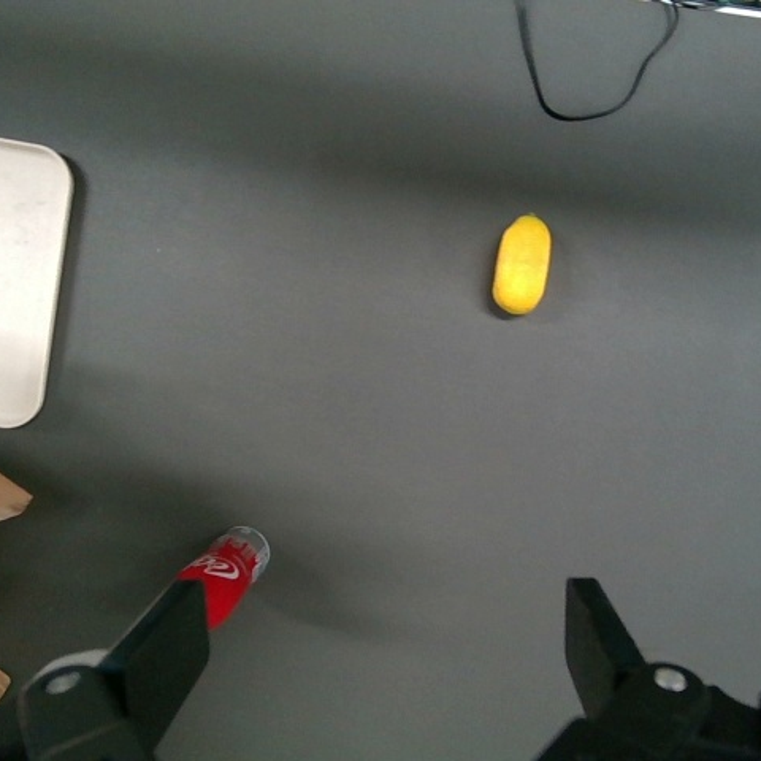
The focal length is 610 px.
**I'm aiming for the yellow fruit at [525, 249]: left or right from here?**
right

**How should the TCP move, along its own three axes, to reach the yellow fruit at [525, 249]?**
0.102 metres right, 0.119 metres up, 0.399 metres forward.

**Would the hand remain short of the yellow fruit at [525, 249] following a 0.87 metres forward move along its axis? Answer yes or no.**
No.

